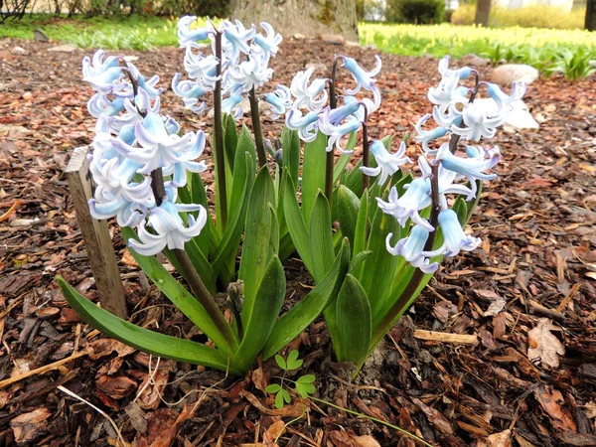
Query: When you look at this photo, can you tell me which of the two, the flower stalk at (220, 134) or the wooden plant marker, is positioned farther away from the camera that took it?
Result: flower stalk
Query: Let me check the distance from the flower stalk at (220, 134) to the green leaf at (145, 334). Report lengths in centimeters. A rough figure will do. Digits only.
Result: 15
Query: distance camera the flower cluster at (448, 166)
Report lengths in centimeters. A rough figure will do. Digits only.
Result: 31
